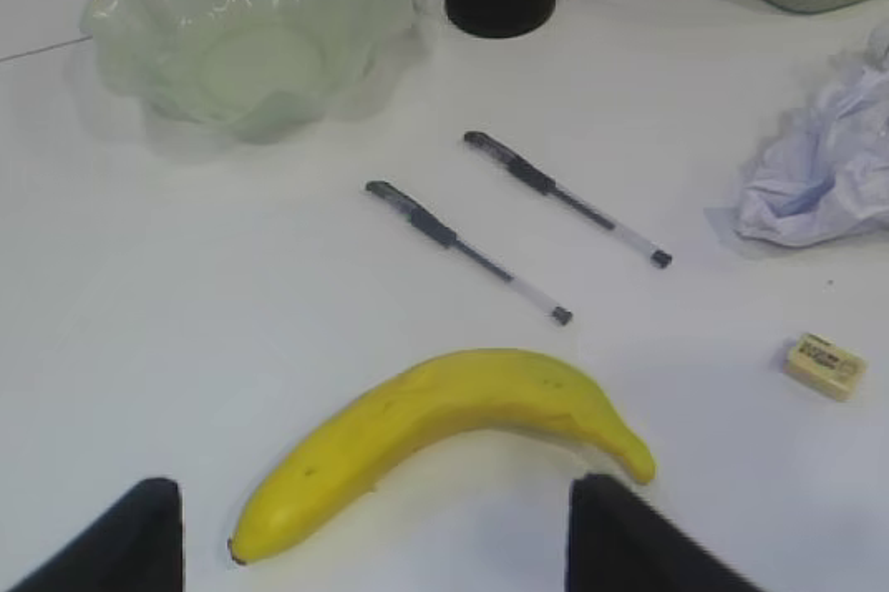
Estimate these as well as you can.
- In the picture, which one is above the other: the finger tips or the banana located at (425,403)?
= the banana located at (425,403)
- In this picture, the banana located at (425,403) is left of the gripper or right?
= right
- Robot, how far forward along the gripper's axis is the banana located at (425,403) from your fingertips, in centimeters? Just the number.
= 24.2
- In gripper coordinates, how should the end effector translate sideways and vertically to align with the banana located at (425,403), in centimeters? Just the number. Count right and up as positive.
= [2.8, -10.1]
